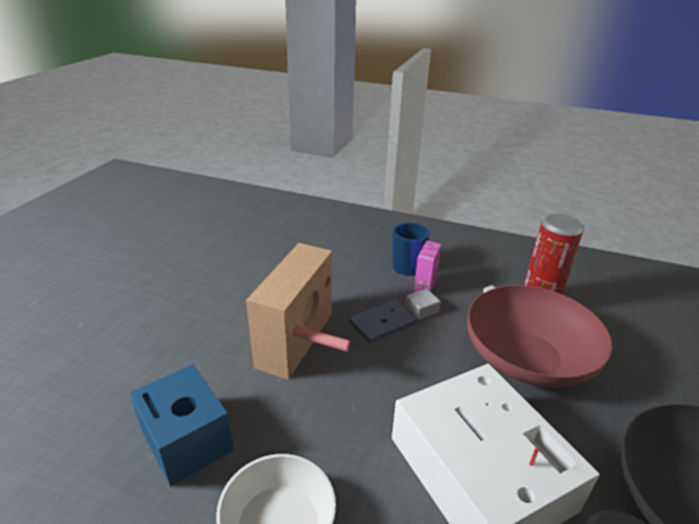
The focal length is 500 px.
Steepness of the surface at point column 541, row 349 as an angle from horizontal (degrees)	0°
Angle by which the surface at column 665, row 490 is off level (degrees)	0°
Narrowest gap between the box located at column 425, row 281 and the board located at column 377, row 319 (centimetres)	3.9 centimeters
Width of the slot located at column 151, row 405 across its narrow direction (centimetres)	0.7 centimeters
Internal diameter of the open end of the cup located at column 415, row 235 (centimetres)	4.8 centimeters
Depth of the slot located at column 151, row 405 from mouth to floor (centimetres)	0.6 centimeters
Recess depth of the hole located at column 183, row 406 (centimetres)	2.3 centimeters
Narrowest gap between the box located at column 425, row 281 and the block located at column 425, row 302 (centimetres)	0.7 centimeters
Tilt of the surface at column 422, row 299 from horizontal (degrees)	1°
